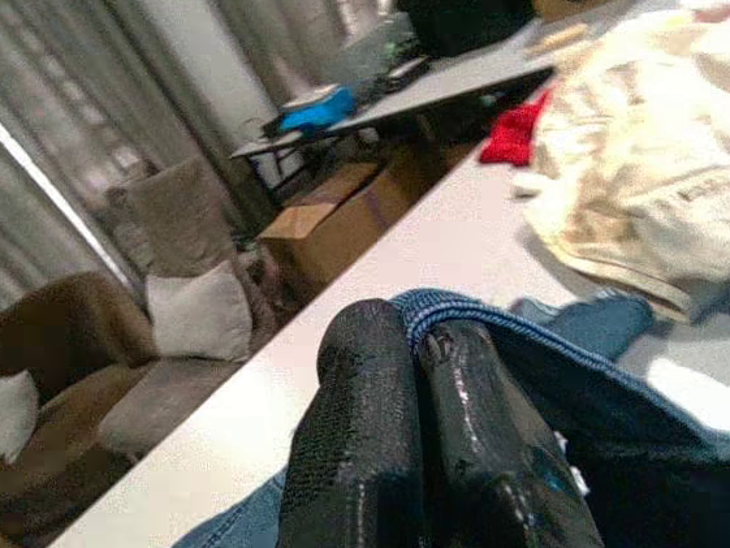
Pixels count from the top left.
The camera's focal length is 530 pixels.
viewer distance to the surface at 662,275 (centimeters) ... 37.2
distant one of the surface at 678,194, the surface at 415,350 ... surface at 678,194
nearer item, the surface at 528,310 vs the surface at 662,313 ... surface at 662,313
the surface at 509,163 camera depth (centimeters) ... 75.1
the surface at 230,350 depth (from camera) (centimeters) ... 121.0
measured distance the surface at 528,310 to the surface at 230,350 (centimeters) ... 89.7
